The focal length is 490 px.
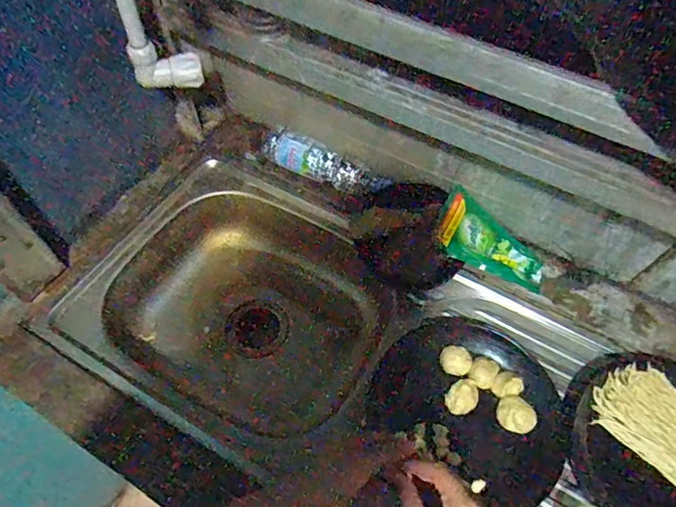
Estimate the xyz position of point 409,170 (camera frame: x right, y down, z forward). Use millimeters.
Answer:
(116, -134, 788)

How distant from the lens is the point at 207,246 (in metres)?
0.883

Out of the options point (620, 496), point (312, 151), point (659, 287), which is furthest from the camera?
point (312, 151)

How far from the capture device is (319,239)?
0.838 meters

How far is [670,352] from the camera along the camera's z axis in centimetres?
70.8

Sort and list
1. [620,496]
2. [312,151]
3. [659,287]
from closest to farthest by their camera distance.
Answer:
[620,496], [659,287], [312,151]

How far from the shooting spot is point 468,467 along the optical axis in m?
0.610

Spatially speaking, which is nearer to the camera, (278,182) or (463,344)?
(463,344)

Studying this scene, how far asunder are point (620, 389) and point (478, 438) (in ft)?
0.703

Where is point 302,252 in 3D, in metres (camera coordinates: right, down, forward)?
(-0.061, -0.002, 0.842)

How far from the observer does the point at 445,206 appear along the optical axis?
0.750 metres

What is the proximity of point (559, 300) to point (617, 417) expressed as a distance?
7.17 inches

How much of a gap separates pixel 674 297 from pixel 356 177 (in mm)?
509

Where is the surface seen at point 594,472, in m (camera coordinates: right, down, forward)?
(0.329, 0.281, 0.624)

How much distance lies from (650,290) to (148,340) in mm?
789

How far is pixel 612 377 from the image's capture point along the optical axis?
0.668m

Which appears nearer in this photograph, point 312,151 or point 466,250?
point 466,250

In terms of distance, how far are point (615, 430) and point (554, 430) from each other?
8.9 centimetres

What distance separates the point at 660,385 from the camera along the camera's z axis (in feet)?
2.198

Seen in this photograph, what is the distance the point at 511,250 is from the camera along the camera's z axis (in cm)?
77.2

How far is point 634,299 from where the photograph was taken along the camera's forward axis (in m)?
0.756

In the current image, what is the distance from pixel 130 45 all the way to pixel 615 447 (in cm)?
82.3
